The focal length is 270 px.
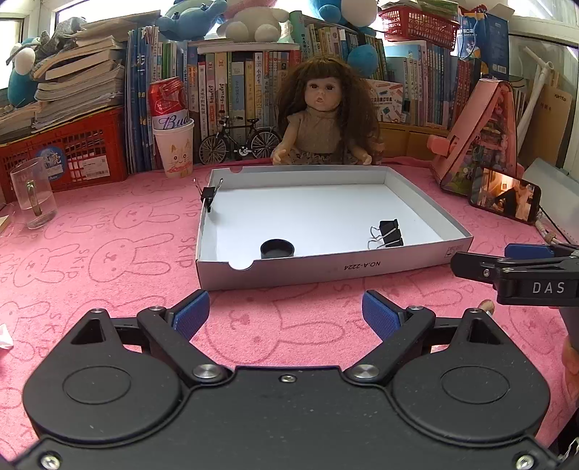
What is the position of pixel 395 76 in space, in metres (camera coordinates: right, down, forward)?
(0.264, -0.373, 0.551)

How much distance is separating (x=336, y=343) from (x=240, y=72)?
0.525 metres

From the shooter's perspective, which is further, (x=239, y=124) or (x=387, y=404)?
(x=239, y=124)

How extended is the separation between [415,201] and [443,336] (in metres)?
0.333

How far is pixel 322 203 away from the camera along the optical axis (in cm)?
38.9

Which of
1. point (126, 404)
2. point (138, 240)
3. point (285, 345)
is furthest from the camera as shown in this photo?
point (138, 240)

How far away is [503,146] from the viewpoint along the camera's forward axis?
388 mm

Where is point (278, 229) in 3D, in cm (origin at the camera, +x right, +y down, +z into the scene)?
(-1.1, 0.2, 32.4)

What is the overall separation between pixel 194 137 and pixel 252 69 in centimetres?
18.8

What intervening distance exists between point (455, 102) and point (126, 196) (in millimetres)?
839

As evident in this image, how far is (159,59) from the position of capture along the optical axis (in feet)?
1.309

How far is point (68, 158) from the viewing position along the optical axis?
411mm

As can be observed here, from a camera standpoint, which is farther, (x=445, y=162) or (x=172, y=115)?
(x=445, y=162)

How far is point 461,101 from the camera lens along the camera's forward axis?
59.8 cm

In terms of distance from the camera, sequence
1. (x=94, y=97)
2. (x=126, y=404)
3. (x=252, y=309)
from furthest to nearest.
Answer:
(x=94, y=97) > (x=252, y=309) > (x=126, y=404)

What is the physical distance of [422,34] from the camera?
1.631 feet

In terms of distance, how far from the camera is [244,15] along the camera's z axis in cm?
45.7

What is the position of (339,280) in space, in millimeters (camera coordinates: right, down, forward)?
(50, 51, 252)

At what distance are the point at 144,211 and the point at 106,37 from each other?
39.5cm

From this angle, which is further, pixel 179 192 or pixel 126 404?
pixel 179 192

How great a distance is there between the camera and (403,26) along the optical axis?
1.621 ft

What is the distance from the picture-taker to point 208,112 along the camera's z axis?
50.5 cm

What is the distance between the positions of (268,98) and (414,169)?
14.27 inches
